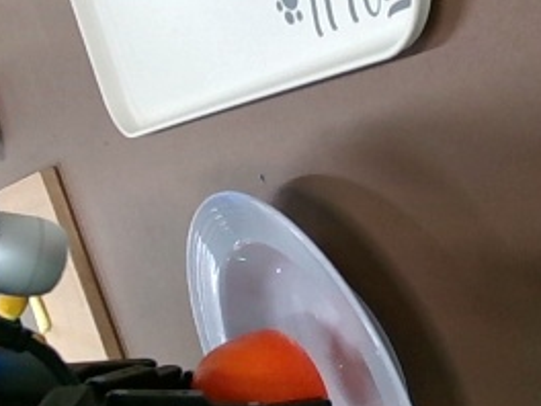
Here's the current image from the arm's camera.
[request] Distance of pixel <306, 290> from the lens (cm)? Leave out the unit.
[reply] 43.3
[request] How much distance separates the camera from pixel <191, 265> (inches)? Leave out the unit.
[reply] 19.6
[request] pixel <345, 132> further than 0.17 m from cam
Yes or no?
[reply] yes
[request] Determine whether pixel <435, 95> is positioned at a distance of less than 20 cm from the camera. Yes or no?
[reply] no
